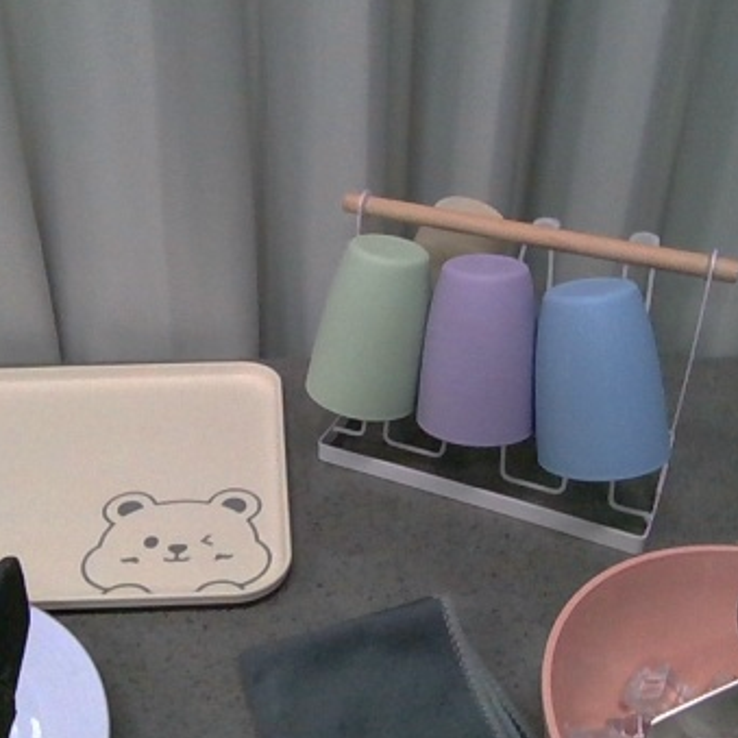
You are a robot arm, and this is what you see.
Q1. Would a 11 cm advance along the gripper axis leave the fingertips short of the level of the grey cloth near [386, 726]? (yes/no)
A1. yes

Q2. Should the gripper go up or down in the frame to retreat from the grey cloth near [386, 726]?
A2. up

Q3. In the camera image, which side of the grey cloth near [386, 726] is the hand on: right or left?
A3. left

